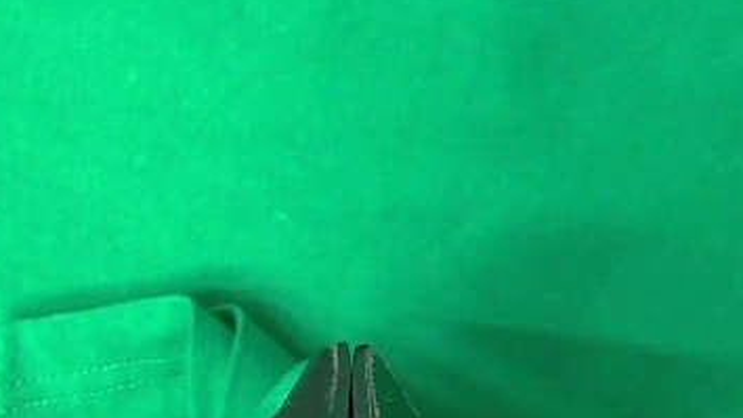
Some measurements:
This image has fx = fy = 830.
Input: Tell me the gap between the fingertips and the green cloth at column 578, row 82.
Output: ~0.06 m
